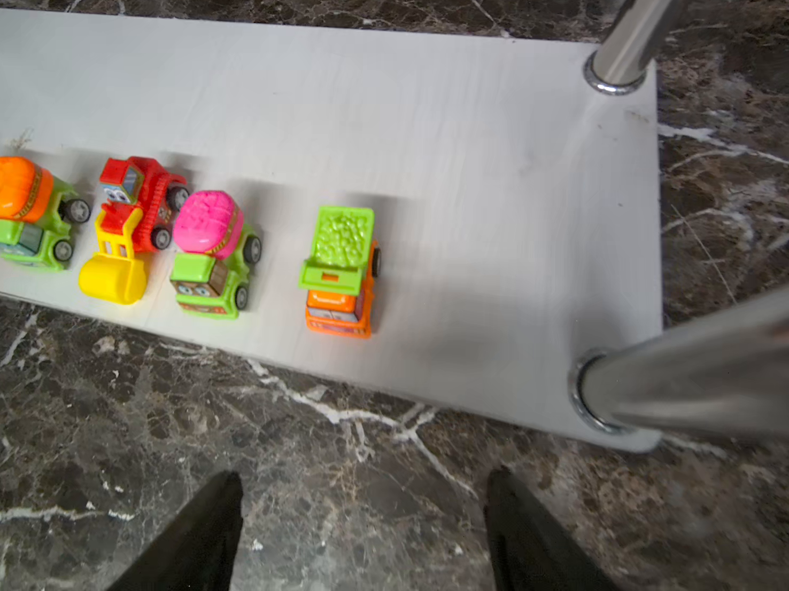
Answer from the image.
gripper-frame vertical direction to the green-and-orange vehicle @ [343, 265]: up
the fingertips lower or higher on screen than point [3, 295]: lower
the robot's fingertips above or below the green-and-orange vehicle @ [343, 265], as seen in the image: below
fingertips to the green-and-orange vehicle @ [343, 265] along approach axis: 2.9 inches
